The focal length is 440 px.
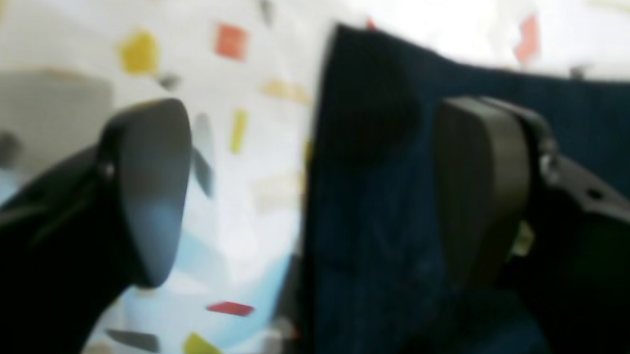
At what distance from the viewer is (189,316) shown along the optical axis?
147 millimetres

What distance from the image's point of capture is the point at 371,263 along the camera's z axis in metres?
0.14

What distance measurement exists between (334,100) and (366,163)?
21 mm

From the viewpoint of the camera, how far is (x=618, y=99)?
0.458 feet

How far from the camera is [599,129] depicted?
0.446ft

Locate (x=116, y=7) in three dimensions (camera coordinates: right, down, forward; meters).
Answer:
(-0.055, -0.047, 0.121)

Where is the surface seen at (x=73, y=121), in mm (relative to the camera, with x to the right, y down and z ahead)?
(-69, -16, 126)

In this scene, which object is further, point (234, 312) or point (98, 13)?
point (234, 312)

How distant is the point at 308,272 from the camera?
147 millimetres

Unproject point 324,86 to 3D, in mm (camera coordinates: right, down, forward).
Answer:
(3, -27, 133)

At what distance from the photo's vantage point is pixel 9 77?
4.73 inches

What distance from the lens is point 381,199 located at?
0.440 ft

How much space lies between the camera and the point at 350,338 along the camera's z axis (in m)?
0.14

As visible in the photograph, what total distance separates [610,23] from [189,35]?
130 mm

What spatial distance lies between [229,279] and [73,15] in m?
0.09

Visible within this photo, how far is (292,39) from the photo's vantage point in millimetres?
129

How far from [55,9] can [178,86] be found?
0.04 m

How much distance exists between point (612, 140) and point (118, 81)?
150 millimetres

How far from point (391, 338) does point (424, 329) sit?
1.1 cm
